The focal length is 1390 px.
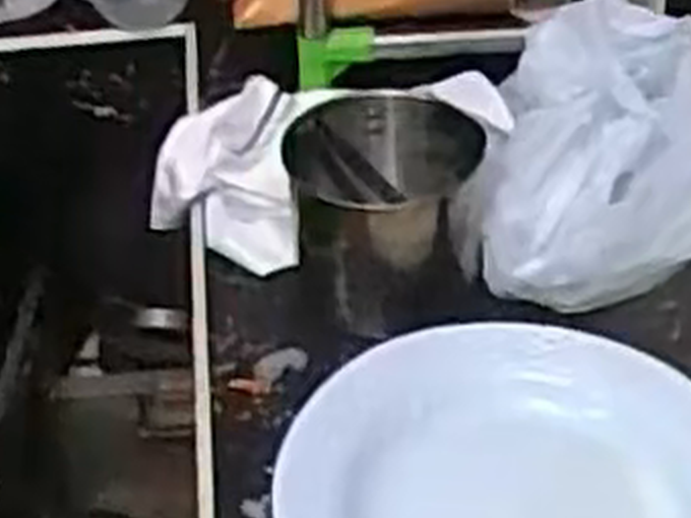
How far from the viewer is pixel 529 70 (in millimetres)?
948

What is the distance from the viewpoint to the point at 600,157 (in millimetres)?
887

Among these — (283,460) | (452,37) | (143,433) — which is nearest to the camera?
(283,460)

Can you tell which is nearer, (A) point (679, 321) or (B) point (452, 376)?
(B) point (452, 376)

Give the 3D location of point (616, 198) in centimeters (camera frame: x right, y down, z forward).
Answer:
(16.5, -3.7, 85.4)

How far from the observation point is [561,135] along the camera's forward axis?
0.932 m

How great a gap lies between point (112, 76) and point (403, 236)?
1.487 ft

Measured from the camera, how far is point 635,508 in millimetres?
743

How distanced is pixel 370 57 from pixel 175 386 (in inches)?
35.73

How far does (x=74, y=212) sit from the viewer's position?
1276mm

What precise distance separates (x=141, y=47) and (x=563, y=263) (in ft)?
1.645

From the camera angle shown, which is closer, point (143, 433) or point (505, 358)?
point (505, 358)

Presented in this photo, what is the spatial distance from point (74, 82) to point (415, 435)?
54.8 cm

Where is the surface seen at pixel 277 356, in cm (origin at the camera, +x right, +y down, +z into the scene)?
(-4.3, 6.1, 87.1)

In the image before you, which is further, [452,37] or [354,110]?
[452,37]

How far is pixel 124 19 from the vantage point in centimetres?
119.7

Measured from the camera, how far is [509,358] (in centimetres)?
82.2

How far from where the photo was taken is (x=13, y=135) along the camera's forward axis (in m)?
1.222

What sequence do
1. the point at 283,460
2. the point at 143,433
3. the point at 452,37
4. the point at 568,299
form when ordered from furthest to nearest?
1. the point at 143,433
2. the point at 452,37
3. the point at 568,299
4. the point at 283,460

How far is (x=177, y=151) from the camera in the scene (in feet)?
3.326

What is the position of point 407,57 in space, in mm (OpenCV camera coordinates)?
(45, -145, 1008)

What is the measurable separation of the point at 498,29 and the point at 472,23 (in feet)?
0.074

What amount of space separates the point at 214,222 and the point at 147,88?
26.8cm
